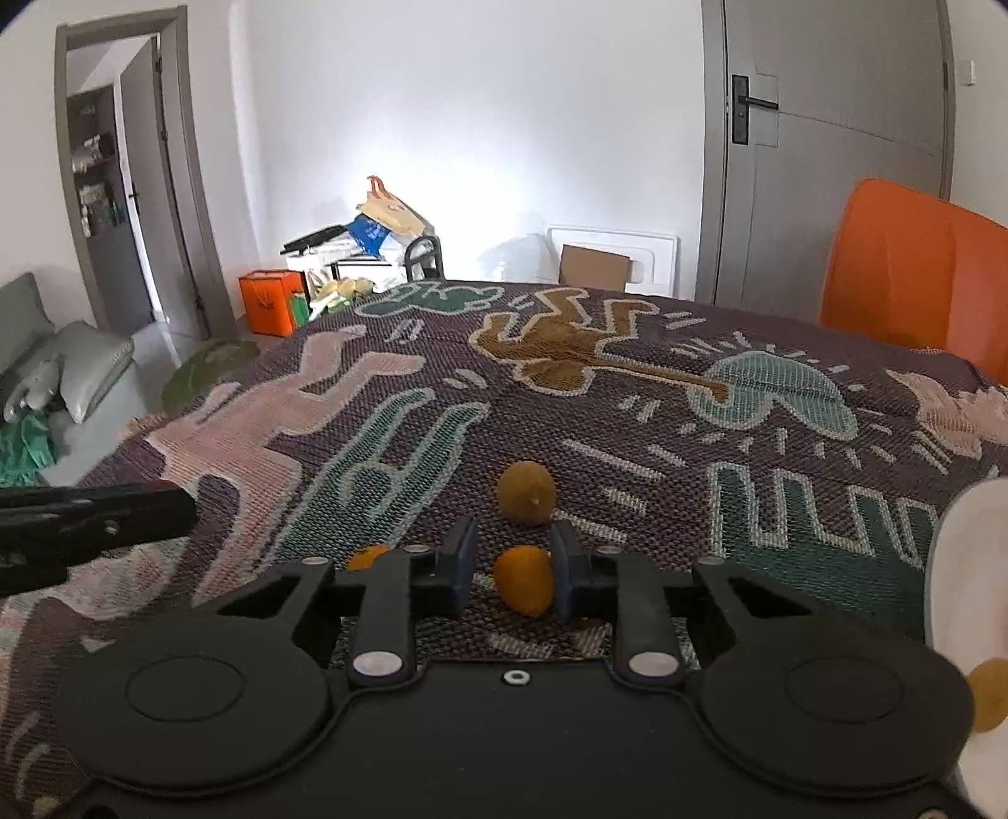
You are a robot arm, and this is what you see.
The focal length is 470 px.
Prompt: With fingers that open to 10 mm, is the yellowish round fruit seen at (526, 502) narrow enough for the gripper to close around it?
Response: No

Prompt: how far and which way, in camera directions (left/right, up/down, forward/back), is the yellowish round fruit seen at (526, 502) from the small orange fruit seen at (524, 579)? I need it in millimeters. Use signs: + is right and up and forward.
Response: 1, 22, 32

